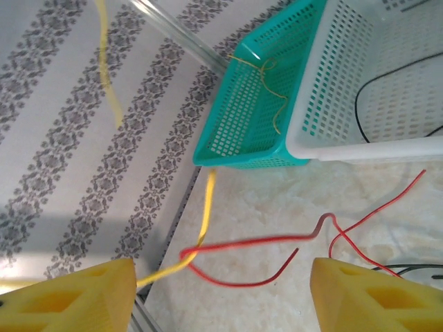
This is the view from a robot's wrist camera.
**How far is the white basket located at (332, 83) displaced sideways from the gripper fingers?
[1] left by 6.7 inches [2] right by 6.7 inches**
2

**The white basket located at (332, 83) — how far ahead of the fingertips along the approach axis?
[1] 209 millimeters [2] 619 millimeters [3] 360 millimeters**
3

